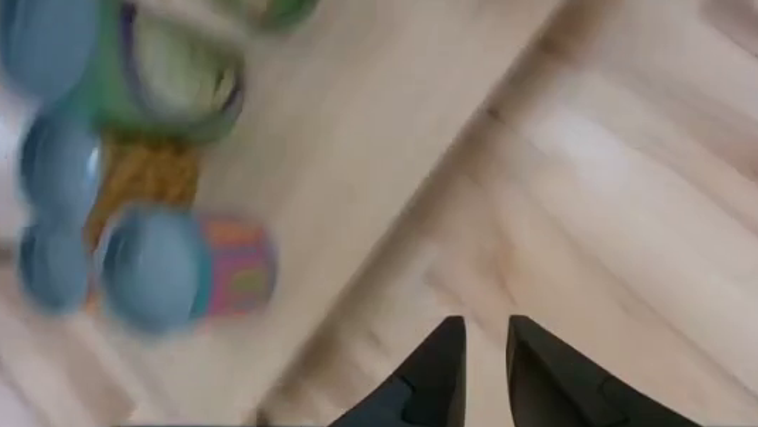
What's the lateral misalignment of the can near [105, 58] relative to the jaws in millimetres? Left: 154 millimetres.
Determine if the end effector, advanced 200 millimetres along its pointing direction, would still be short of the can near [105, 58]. No.
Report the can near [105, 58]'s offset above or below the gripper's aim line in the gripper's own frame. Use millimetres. Up: 67 millimetres.
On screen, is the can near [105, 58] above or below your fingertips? Above.
